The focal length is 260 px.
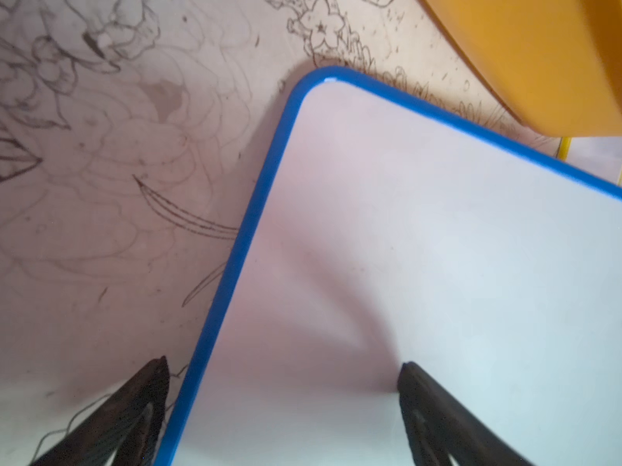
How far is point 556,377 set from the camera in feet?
0.409

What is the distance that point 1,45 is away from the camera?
0.197 feet

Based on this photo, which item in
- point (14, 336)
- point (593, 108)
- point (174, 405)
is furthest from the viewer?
point (593, 108)

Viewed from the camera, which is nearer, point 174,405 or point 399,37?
point 174,405

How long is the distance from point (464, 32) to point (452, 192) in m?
0.079

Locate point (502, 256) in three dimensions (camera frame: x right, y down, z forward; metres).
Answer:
(0.076, 0.009, 0.114)

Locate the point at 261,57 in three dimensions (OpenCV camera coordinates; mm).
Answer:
(-19, -63, 97)

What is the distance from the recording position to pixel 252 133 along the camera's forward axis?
10.0cm

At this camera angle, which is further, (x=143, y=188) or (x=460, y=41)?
(x=460, y=41)

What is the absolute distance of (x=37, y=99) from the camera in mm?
66

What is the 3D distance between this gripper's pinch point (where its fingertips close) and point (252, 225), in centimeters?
5.4

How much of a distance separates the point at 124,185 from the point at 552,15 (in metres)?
0.171

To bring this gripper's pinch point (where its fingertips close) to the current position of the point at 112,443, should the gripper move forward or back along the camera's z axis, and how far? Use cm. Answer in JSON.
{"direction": "back", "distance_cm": 3.4}

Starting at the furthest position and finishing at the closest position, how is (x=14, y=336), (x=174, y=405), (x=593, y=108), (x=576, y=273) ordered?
(x=593, y=108)
(x=576, y=273)
(x=174, y=405)
(x=14, y=336)

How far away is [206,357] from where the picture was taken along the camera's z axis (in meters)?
0.101

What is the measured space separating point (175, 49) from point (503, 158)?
0.433ft

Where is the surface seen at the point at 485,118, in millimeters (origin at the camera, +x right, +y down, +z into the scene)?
(117, -73, 188)

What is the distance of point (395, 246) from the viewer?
0.345 ft

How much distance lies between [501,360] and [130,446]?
139 millimetres

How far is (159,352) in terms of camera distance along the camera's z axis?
9.6 centimetres

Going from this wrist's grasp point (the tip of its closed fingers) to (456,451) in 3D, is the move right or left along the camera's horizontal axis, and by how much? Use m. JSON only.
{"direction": "right", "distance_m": 0.047}

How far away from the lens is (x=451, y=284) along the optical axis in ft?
0.361

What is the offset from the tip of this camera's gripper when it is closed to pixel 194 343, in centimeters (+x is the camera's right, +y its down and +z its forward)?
(-3.8, -0.6, 0.8)

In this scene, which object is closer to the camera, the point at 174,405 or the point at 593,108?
the point at 174,405

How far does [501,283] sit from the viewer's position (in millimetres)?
115

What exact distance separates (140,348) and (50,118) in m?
0.076
